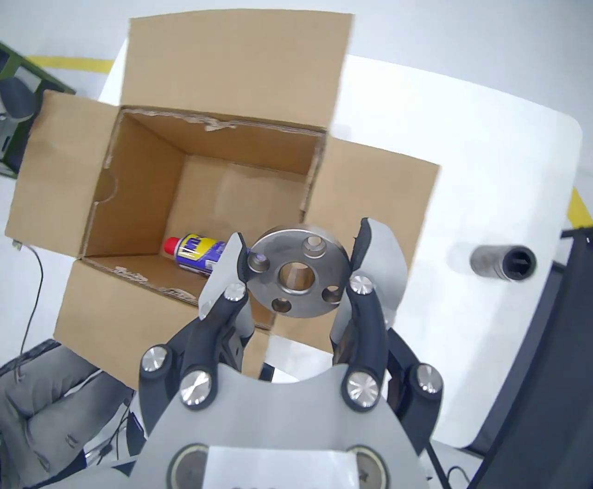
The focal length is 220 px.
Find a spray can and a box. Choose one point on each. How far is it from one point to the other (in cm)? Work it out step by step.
Spray can: pixel (199, 252), depth ~ 36.3 cm
Box: pixel (231, 60), depth ~ 25.1 cm
Gap in the image plane ~ 24.9 cm
Depth gap = 36.3 - 25.1 = 11.2 cm
Straight-line distance = sqrt(gap in the image plane**2 + depth gap**2) = sqrt(24.9**2 + 11.2**2) = 27.3 cm
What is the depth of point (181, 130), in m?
0.326
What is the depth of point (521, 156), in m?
0.342
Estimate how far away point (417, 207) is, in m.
0.229
